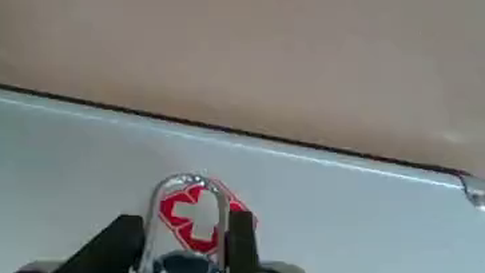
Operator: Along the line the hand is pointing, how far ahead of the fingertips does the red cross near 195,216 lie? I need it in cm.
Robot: Close to 1.7 centimeters.
